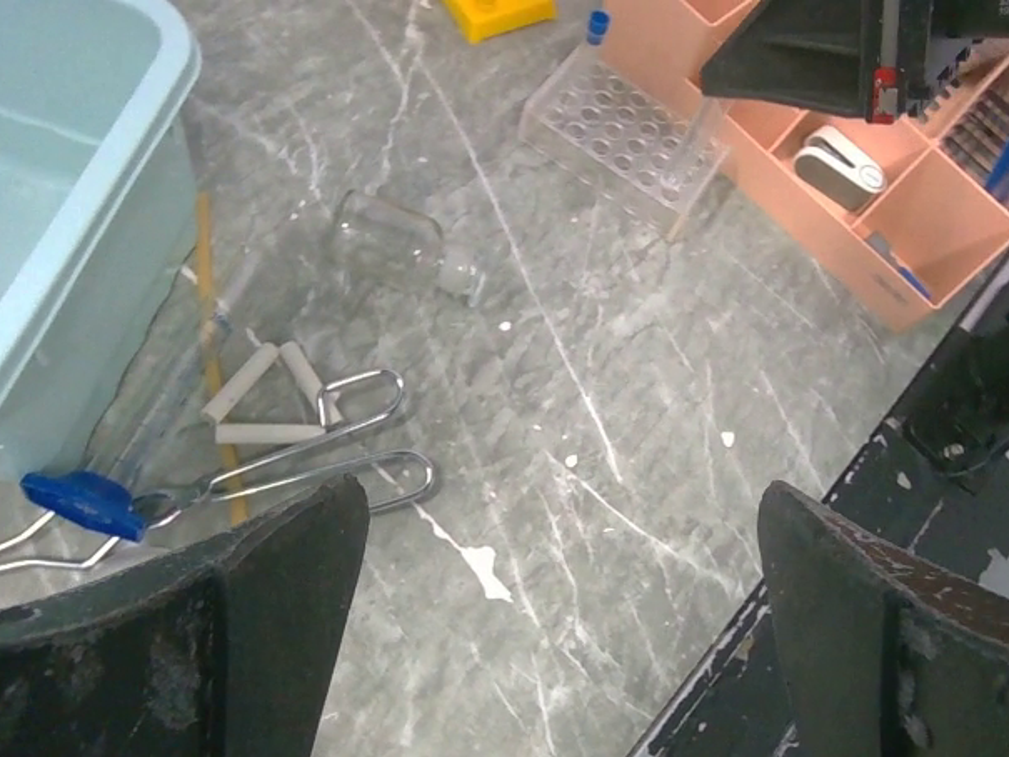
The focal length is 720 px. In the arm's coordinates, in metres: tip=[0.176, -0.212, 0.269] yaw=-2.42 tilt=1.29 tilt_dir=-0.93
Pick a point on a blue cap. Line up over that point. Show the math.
Blue cap: at (84, 496)
Going straight down, the gripper lands at: (444, 619)
Gap right in the image ≈ -0.163 m
Gap up in the image ≈ 0.040 m
Image right, in the arm's axes = (cos(yaw), sin(yaw)) = (cos(-2.42), sin(-2.42)) = (-0.751, -0.661)
Image up, in the arm's axes = (-sin(yaw), cos(yaw)) = (0.661, -0.751)
Move = gap right * image right + gap up * image up = -0.163 * (-0.751, -0.661) + 0.040 * (0.661, -0.751) = (0.149, 0.078) m
Target = tip + move = (0.176, -0.212) + (0.149, 0.078) = (0.325, -0.134) m
Length of the move = sqrt(0.149^2 + 0.078^2) = 0.168 m
Lined up already (within 0.02 m)? 0.168 >= 0.02, so no
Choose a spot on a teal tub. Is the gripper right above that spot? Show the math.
Teal tub: at (39, 175)
Going straight down, the gripper lands at: (444, 619)
Gap right in the image ≈ -0.246 m
Gap up in the image ≈ 0.227 m
Image right, in the arm's axes = (cos(yaw), sin(yaw)) = (cos(-2.42), sin(-2.42)) = (-0.751, -0.661)
Image up, in the arm's axes = (-sin(yaw), cos(yaw)) = (0.661, -0.751)
Move = gap right * image right + gap up * image up = -0.246 * (-0.751, -0.661) + 0.227 * (0.661, -0.751) = (0.335, -0.008) m
Target = tip + move = (0.176, -0.212) + (0.335, -0.008) = (0.511, -0.220) m
Length of the move = sqrt(0.335^2 + (-0.008)^2) = 0.335 m
Lined up (within 0.02 m)? 0.335 >= 0.02, so no
